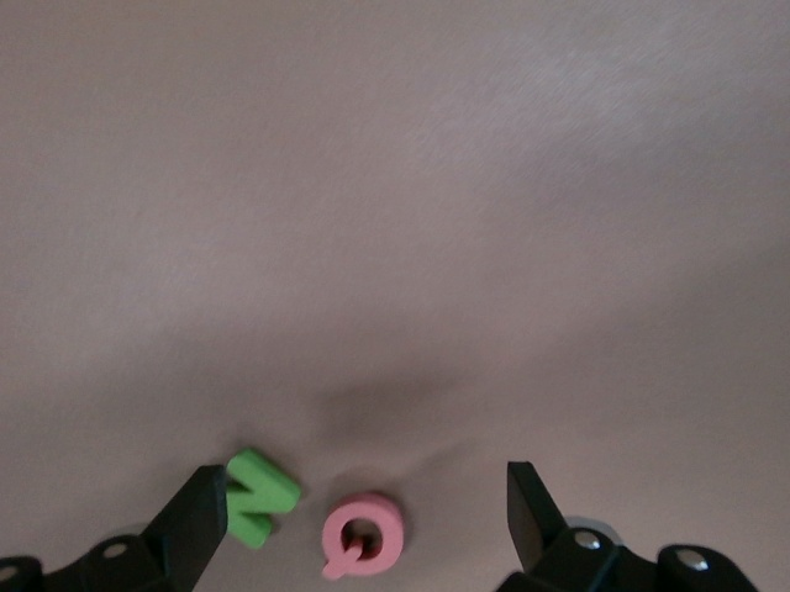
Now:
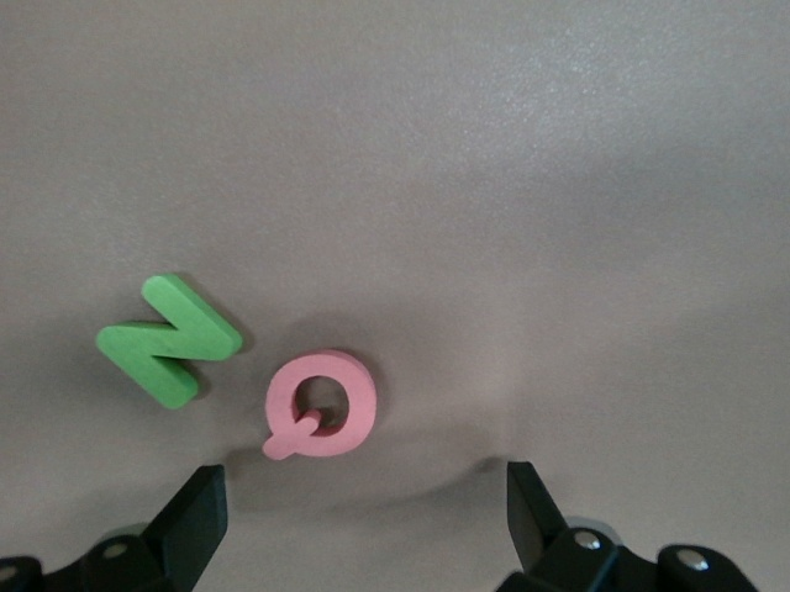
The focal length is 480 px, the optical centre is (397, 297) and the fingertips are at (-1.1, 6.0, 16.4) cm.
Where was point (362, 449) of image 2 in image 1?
[396, 564]
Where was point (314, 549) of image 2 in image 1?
out of view
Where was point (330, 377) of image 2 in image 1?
[367, 518]
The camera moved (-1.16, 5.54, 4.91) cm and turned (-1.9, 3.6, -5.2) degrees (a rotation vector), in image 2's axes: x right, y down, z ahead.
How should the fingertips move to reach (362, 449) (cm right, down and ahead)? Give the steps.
In image 1: (396, 564)
Lens distortion: small
With the camera's turn undone = (396, 564) rotated by (1.9, -3.6, 5.2) degrees = (343, 542)
Disparity in y = 542 - 449 = 93 px
Pixels from centre = 542 - 297 = 245 px
Depth = (focal length * move down - pixels from centre * move ahead) / disparity = (480 * 5.54 - 245 * 4.91) / 93 = (2659.2 - 1202.95) / 93 = 1456.25 / 93 = 15.7 cm
Right of the camera = (x - centre x) * depth / focal length = (362 - 397) * 15.7 / 480 = -1.1 cm
Down from the camera = (y - centre y) * depth / focal length = (449 - 297) * 15.7 / 480 = 5.0 cm
Offset = (right, down, depth) - fingertips = (-1.1, 5.0, 15.7) - (-1.1, 6.0, 16.4) = (0.0, -1.0, -0.7) cm
Is that point where the fingertips would close? maybe
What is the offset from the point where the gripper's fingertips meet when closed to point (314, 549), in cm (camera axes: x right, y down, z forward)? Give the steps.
In image 1: out of view, so can't triangulate
Depth by eye ~ 15.7 cm
Right of the camera = (x - centre x) * depth / focal length = (314 - 397) * 15.7 / 480 = -2.7 cm
Down from the camera = (y - centre y) * depth / focal length = (549 - 297) * 15.7 / 480 = 8.2 cm
Offset = (right, down, depth) - fingertips = (-2.7, 8.2, 15.7) - (-1.1, 6.0, 16.4) = (-1.6, 2.2, -0.7) cm
Is that point where the fingertips would close? no
